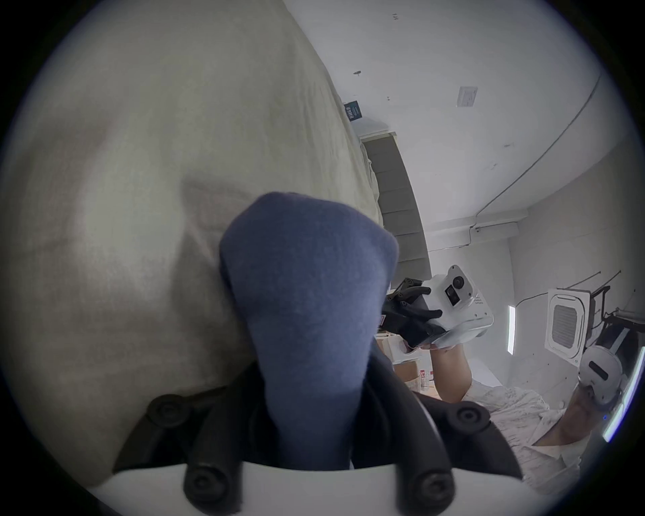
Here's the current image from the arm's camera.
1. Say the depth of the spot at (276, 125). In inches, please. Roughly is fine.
Around 5in
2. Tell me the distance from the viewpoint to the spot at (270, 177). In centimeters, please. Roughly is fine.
Around 11cm
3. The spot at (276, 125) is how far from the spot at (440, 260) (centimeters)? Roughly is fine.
Around 606cm
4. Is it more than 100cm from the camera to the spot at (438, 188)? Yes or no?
Yes
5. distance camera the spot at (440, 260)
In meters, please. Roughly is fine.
Around 5.02m
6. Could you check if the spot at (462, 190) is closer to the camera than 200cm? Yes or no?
No
